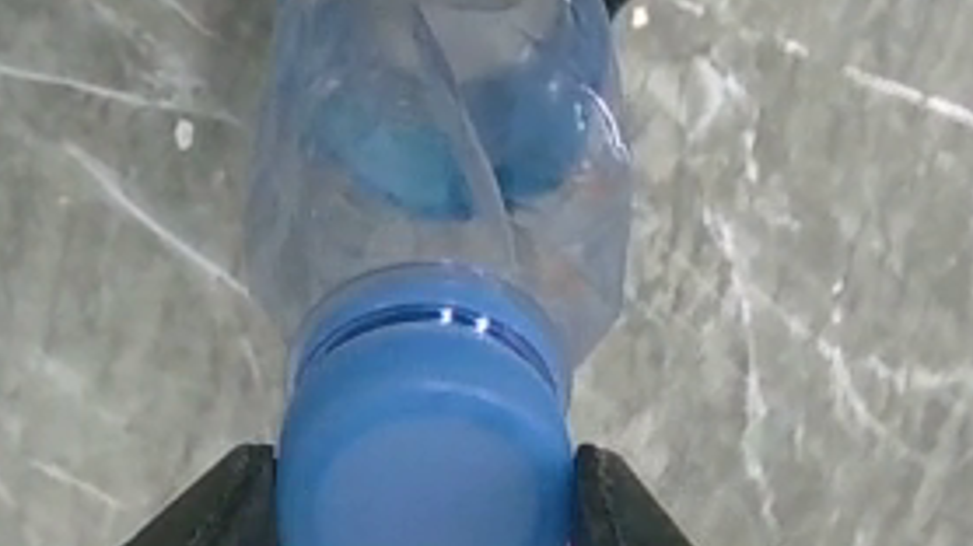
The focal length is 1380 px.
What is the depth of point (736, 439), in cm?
47.8
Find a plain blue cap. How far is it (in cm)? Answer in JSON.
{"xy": [425, 477], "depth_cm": 14.0}
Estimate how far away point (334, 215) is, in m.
0.185
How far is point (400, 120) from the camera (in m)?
0.190
